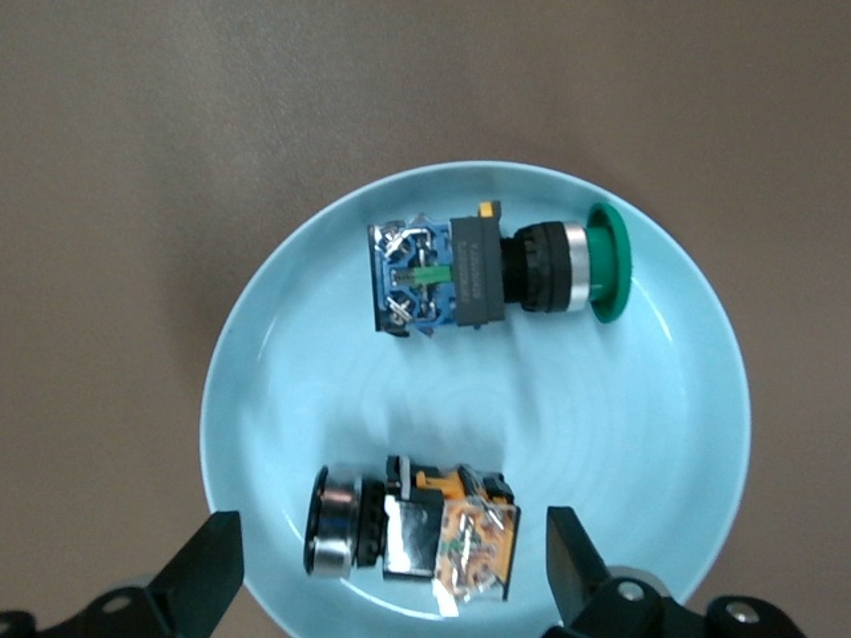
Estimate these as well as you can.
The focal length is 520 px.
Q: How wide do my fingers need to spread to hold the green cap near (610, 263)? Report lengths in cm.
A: 1.2 cm
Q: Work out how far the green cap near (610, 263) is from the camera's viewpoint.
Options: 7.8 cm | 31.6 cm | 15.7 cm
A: 15.7 cm
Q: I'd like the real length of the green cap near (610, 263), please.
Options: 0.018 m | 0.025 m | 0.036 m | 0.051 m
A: 0.036 m
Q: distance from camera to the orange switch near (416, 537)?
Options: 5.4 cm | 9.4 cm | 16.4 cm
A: 16.4 cm
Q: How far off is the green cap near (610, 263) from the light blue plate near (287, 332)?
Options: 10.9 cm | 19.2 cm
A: 10.9 cm
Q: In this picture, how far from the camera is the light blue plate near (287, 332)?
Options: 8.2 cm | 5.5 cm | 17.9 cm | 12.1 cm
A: 17.9 cm
